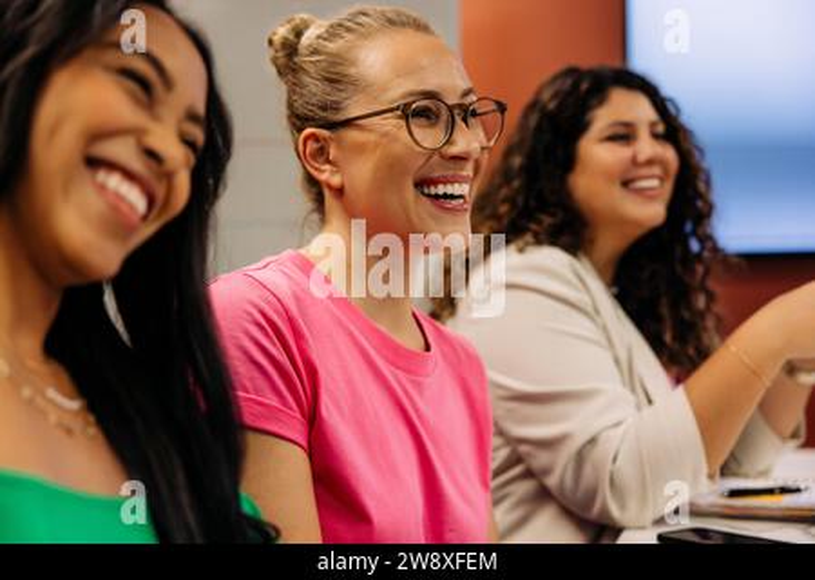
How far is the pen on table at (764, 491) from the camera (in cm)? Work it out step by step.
Edges: (723, 493), (805, 488)
Real size ≈ 9.1 cm
Apparent size = √((805 − 723)² + (493 − 488)²) = 82 px
Focal length ≈ 1100 px
Distance from the camera = focal length × real size ÷ apparent size = 1100 × 9.1 ÷ 82 = 122.1 cm
